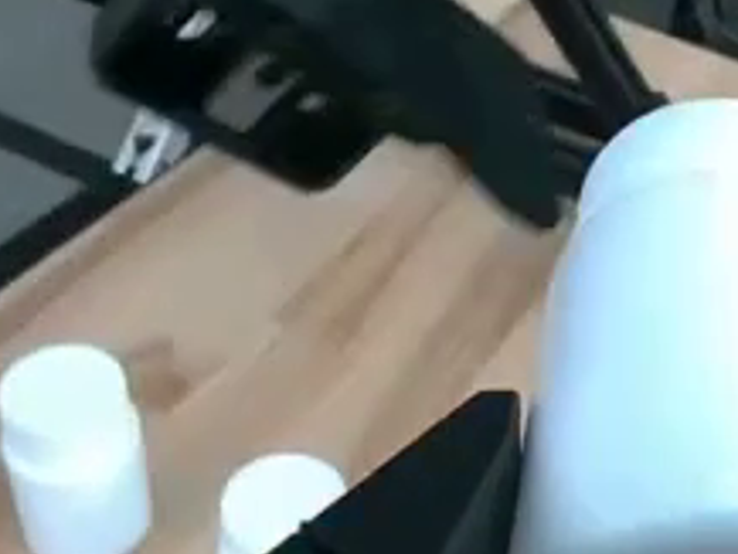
Is the spot at pixel x=528, y=504 more in the foreground than the spot at pixel x=348, y=69? (yes/no)
Answer: Yes.
Please report how much more distance separates the camera from the spot at pixel x=590, y=22 than from the bottle @ x=726, y=446.
Answer: About 0.427 m.
Looking at this photo, is the spot at pixel x=709, y=412 or the spot at pixel x=1, y=477 farther from where the picture was taken?
Answer: The spot at pixel x=1, y=477.
Looking at this photo, is the spot at pixel x=579, y=280 farther from the camera than the spot at pixel x=355, y=273? (yes/no)
Answer: No.
Please compute the straight-line distance between the spot at pixel x=579, y=280 and the bottle @ x=726, y=446.
Answer: About 0.034 m.
